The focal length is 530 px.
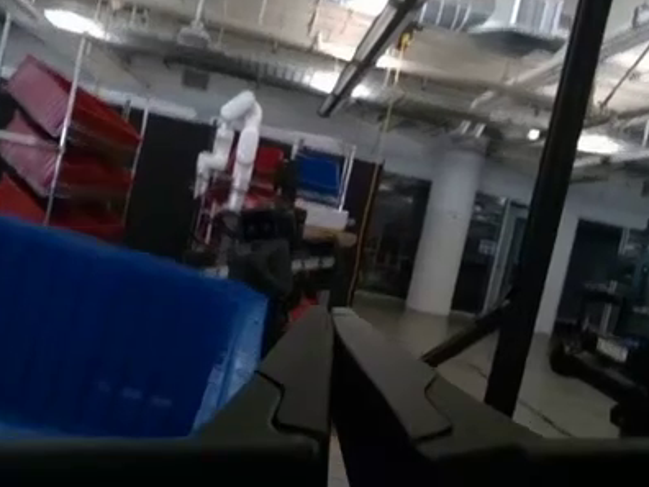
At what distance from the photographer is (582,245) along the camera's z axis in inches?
204.98

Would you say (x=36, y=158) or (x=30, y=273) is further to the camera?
(x=36, y=158)

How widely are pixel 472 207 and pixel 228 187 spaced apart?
3.073 meters

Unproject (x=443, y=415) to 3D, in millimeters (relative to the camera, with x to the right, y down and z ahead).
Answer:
(14, 21, 65)

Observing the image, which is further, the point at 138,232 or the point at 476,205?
the point at 476,205

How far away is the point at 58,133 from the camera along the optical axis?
9.639ft

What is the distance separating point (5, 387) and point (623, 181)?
18.998 feet

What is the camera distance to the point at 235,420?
6.1 cm

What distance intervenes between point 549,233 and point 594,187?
506.0 centimetres

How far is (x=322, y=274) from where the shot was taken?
63.7 centimetres

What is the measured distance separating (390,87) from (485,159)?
3.990 feet

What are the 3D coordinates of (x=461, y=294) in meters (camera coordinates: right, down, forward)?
(1.345, 0.504, 5.392)

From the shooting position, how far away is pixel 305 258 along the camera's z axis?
2.114 ft

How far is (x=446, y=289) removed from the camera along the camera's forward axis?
210.92 inches

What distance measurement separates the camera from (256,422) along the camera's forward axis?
0.061 meters

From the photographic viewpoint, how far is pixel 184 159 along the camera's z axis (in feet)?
12.950

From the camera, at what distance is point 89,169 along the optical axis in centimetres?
329.9

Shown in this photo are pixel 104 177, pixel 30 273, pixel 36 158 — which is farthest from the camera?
pixel 104 177

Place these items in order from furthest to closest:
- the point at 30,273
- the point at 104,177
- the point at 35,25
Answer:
1. the point at 35,25
2. the point at 104,177
3. the point at 30,273

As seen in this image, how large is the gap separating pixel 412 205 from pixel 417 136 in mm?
706

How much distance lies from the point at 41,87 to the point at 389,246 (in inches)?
135.48

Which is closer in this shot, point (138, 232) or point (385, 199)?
point (138, 232)

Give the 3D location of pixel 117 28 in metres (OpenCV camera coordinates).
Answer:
(-1.936, -2.003, 4.766)
